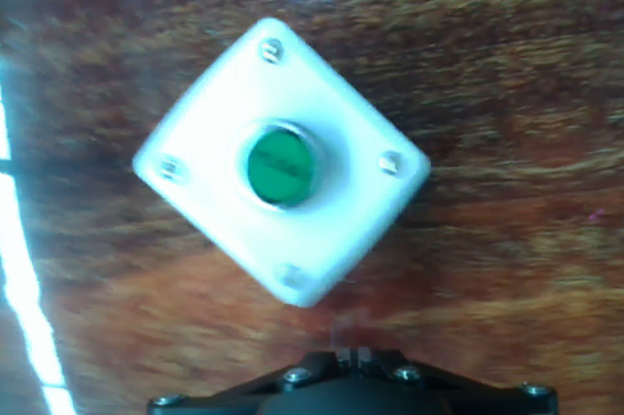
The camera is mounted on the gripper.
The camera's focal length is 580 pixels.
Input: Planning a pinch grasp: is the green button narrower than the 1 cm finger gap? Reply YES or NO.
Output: NO
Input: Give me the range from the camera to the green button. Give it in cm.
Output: 18.3 cm
